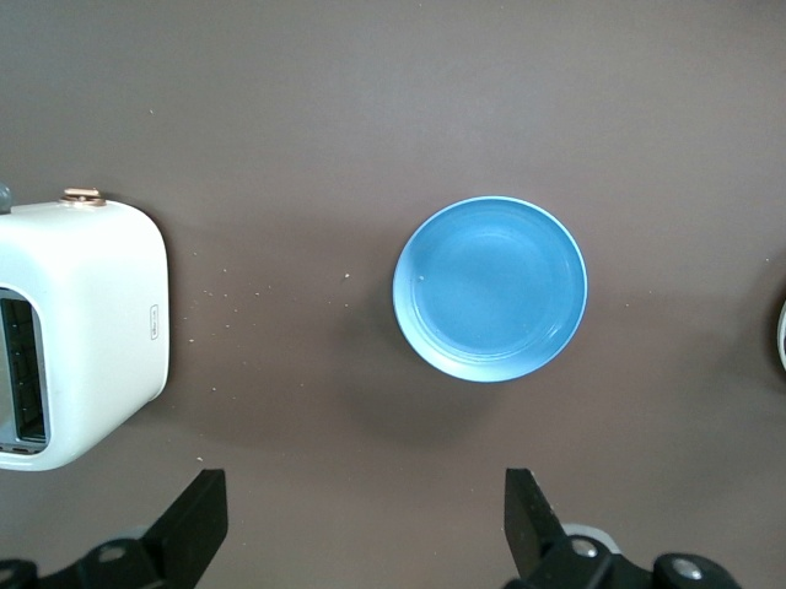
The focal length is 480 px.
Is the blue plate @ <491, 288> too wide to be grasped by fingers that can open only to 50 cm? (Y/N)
N
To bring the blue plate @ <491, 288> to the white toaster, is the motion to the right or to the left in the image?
Left
